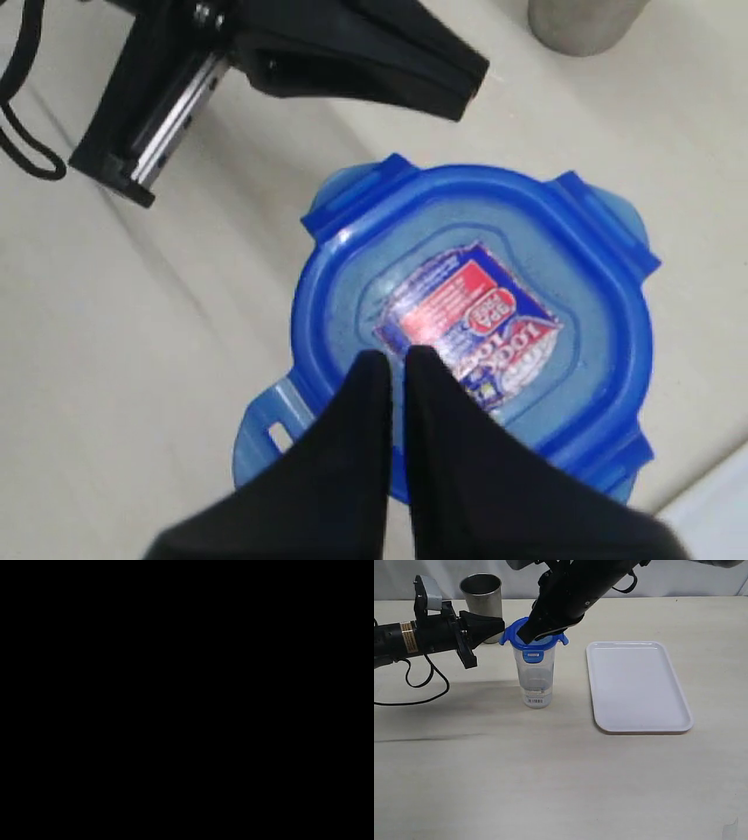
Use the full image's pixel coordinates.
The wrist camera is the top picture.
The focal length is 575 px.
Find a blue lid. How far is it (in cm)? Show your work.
Position in the image: (550, 269)
Edges: (291, 319), (652, 353)
Size in pixels = √((652 - 291)² + (353 - 319)²) = 363 px
Real size ≈ 8.4 cm
Distance = focal length · real size / size in pixels = 575 · 8.4 / 363 = 13.3 cm
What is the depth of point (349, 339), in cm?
13.8
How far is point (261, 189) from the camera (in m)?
0.331
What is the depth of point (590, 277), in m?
0.138
